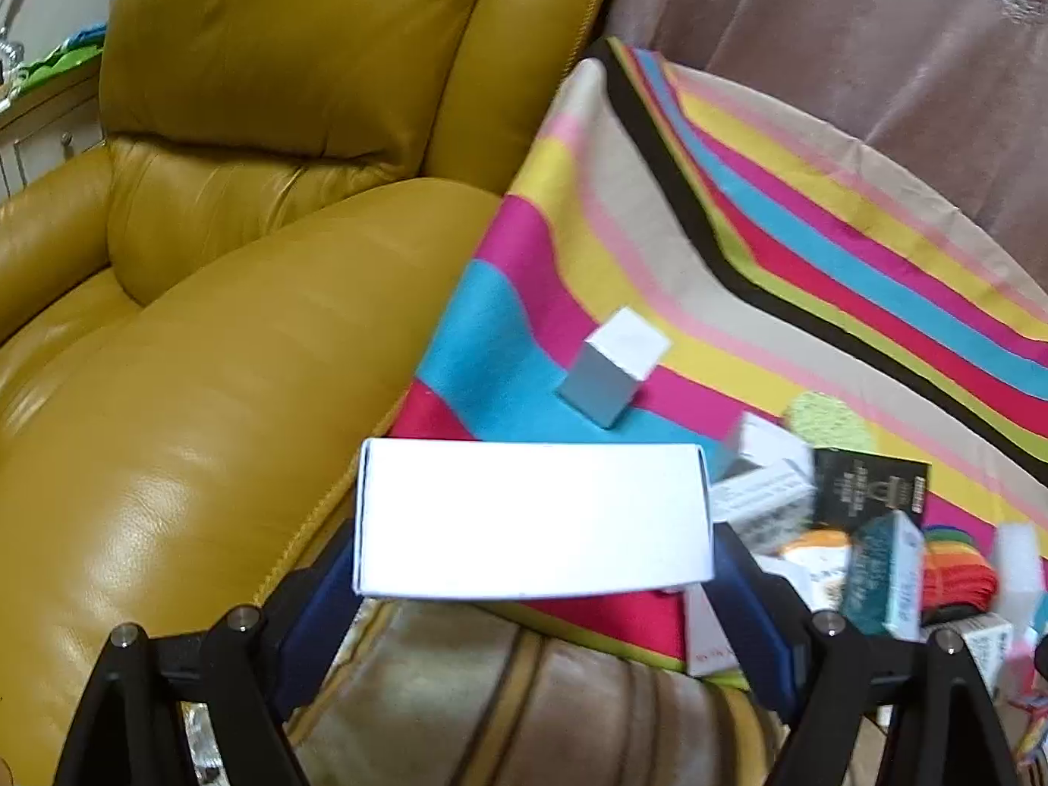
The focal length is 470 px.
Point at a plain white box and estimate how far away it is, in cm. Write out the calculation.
Pixel: (531, 520)
Opposite edges: (532, 600), (535, 443)
Apparent size = √((535 − 532)² + (600 − 443)²) = 157 px
Physical size ≈ 3.4 cm
Depth = focal length × physical size ÷ apparent size = 470 × 3.4 ÷ 157 = 10.2 cm
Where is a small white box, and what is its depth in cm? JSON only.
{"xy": [619, 372], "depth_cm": 21.6}
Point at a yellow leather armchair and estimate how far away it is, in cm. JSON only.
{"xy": [190, 302], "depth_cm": 20.0}
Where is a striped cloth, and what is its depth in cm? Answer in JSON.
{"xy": [872, 243], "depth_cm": 46.2}
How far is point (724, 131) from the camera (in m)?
0.467
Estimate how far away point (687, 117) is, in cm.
46.1
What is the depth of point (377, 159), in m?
0.345
